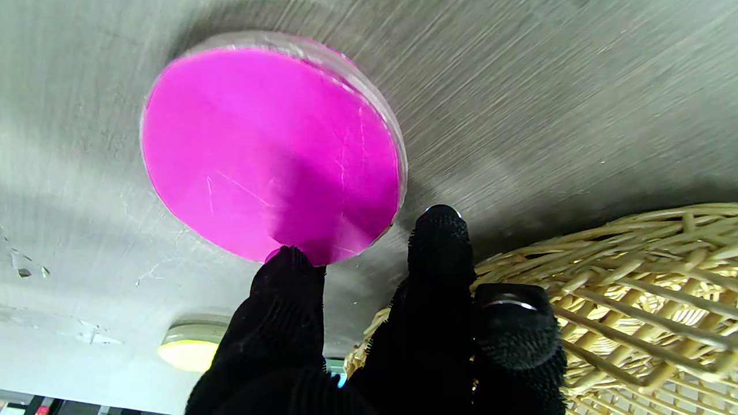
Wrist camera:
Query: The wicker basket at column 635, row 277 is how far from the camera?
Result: ~11.8 cm
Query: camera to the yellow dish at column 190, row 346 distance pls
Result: ~27.1 cm
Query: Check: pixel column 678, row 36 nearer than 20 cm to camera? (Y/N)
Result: Y
